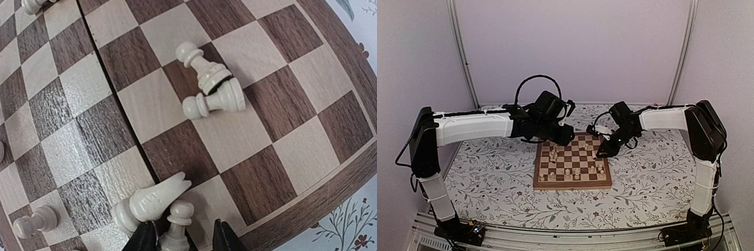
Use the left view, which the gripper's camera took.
1. How far is the board at 282,101 from the end of the gripper fingers?
[A] 8 cm
[B] 4 cm
[A] 8 cm
